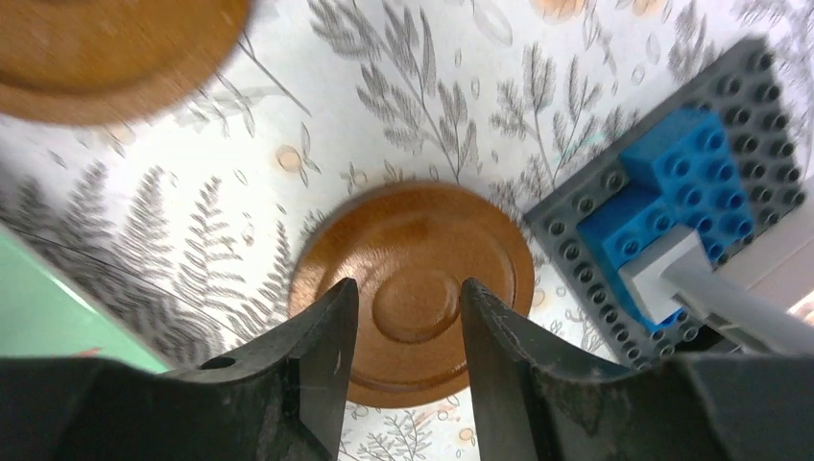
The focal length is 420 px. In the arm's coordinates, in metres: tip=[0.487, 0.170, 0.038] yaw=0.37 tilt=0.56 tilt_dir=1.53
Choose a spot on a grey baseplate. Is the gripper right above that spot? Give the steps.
Grey baseplate: at (733, 90)
Going straight down, the gripper lands at: (394, 259)
Error right in the image: about 0.152 m
Error up in the image: about 0.065 m
Image right, in the arm's axes = (cos(yaw), sin(yaw)) = (cos(0.37), sin(0.37)) = (0.932, 0.362)
Image up, in the arm's axes = (-sin(yaw), cos(yaw)) = (-0.362, 0.932)
Move = error right * image right + error up * image up = 0.152 * (0.932, 0.362) + 0.065 * (-0.362, 0.932) = (0.118, 0.116) m
Goal = tip + move = (0.487, 0.170) + (0.118, 0.116) = (0.605, 0.286) m
Length of the move = sqrt(0.118^2 + 0.116^2) = 0.165 m
Lined up (within 0.02 m)? 0.165 >= 0.02, so no
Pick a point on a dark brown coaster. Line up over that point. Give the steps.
Dark brown coaster: at (419, 237)
Going straight down, the gripper lands at: (394, 259)
Error right in the image: about 0.011 m
Error up in the image: about 0.009 m
Image right, in the arm's axes = (cos(yaw), sin(yaw)) = (cos(0.37), sin(0.37)) = (0.932, 0.362)
Image up, in the arm's axes = (-sin(yaw), cos(yaw)) = (-0.362, 0.932)
Move = error right * image right + error up * image up = 0.011 * (0.932, 0.362) + 0.009 * (-0.362, 0.932) = (0.007, 0.012) m
Goal = tip + move = (0.487, 0.170) + (0.007, 0.012) = (0.494, 0.182) m
Length of the move = sqrt(0.007^2 + 0.012^2) = 0.014 m
Lined up to begin with (within 0.02 m)? 0.014 < 0.02, so yes
